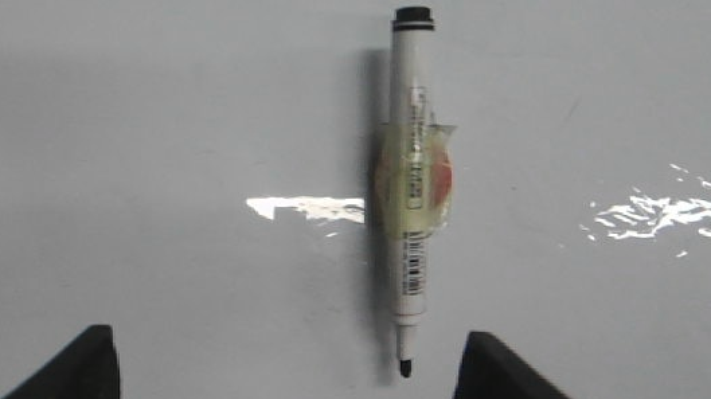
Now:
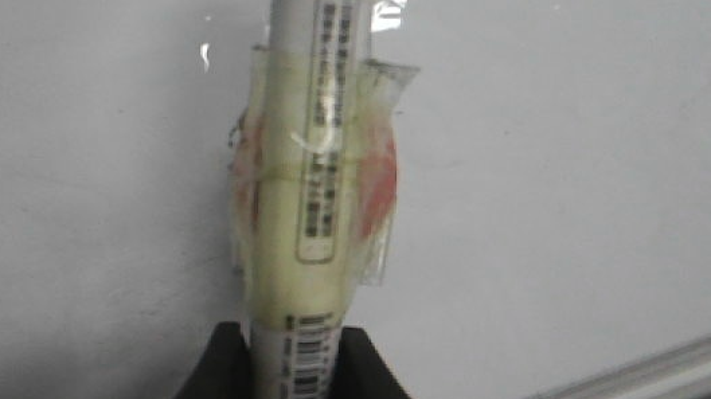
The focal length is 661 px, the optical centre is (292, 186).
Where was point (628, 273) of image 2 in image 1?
[626, 333]
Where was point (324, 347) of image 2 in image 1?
moved
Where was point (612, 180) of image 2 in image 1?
[624, 266]
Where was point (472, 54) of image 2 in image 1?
[554, 162]
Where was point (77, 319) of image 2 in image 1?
[293, 246]
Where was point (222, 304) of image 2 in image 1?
[375, 266]
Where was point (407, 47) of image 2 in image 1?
[519, 147]
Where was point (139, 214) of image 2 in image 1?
[347, 195]
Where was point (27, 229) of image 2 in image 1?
[287, 185]
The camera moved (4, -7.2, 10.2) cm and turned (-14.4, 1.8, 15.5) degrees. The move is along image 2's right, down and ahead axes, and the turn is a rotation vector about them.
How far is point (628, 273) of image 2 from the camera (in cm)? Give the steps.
Match in image 1: (626, 333)
Lens distortion: small
Without the rotation = (626, 333) rotated by (14.4, -1.8, -15.5) degrees = (603, 76)
Shift in y = 76 - 273 = -197 px
Pixels from centre = 76 - 186 = -110 px
Depth = (focal length * move down - pixels from centre * move ahead) / shift = (661 * (-7.2) - (-110) * 10.2) / (-197) = (-4759.2 - (-1122)) / (-197) = -3637.2 / (-197) = 18.5 cm
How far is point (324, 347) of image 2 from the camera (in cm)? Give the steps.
Match in image 1: it moved, so can't triangulate
Depth by eye ~ 10.3 cm
